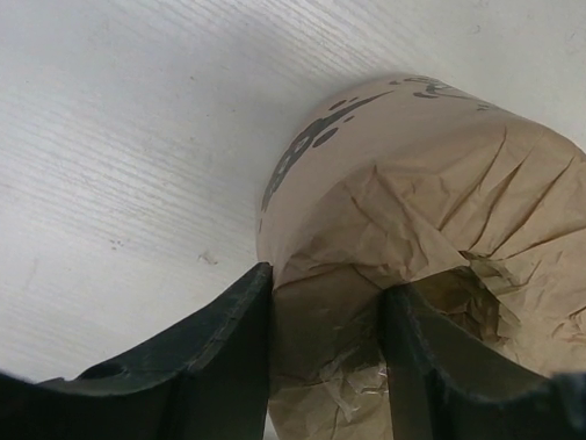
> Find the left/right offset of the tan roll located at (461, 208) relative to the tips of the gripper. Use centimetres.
right by 3.3 centimetres
